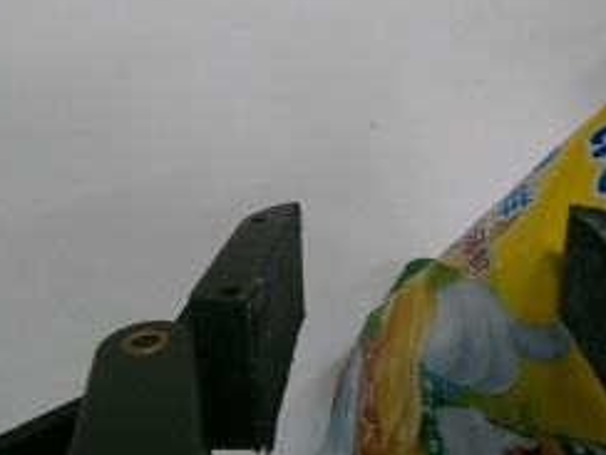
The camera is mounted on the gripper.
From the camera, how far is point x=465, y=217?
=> 9.2 in
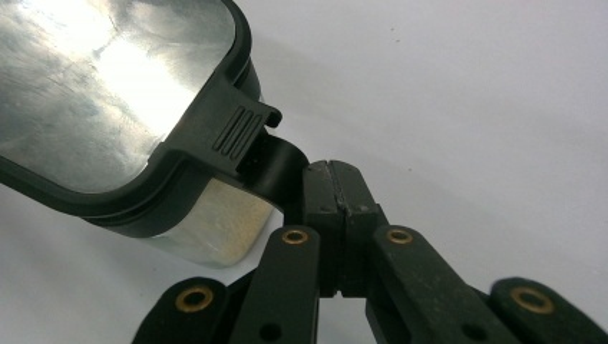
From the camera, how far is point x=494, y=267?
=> 5.3 in
